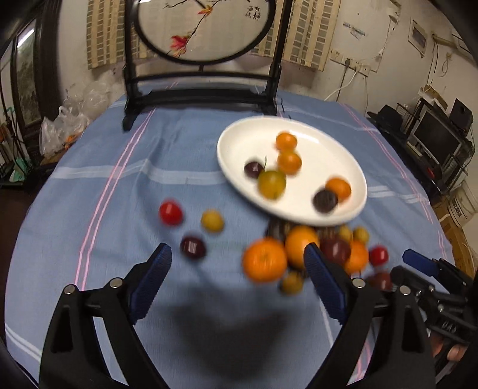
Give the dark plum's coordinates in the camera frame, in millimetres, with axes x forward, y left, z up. (174, 43, -51)
